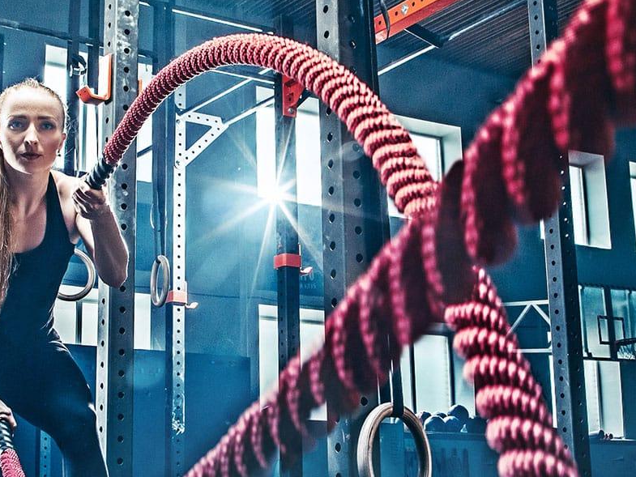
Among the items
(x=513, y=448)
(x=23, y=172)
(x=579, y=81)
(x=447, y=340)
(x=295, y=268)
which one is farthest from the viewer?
(x=447, y=340)

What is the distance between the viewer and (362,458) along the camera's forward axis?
5.61 ft

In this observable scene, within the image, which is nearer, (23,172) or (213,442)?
(23,172)

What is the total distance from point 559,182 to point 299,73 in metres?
0.68

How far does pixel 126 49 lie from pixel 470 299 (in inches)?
94.3

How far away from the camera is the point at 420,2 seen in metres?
5.00

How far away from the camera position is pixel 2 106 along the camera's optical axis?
2.70 m

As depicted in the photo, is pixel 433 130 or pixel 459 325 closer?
pixel 459 325

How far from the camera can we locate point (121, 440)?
2857mm

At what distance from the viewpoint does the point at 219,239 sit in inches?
365

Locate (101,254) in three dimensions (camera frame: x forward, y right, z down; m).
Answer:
(2.56, -0.53, 0.04)

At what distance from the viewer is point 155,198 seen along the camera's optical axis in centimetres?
600

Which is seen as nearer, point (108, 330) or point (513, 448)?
point (513, 448)

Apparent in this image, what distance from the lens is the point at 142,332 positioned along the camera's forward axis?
27.9 ft

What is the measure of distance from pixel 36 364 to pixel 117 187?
0.63 meters

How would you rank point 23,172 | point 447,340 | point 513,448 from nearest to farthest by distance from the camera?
point 513,448 → point 23,172 → point 447,340

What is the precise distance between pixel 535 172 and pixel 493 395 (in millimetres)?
199

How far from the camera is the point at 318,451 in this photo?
24.1 ft

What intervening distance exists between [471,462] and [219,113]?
3827mm

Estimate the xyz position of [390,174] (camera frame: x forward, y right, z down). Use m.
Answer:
(0.99, 0.07, -0.06)

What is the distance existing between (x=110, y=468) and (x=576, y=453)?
1804 mm

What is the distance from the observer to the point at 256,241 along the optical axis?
30.9 feet

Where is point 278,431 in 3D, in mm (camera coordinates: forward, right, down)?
(827, -31, 152)
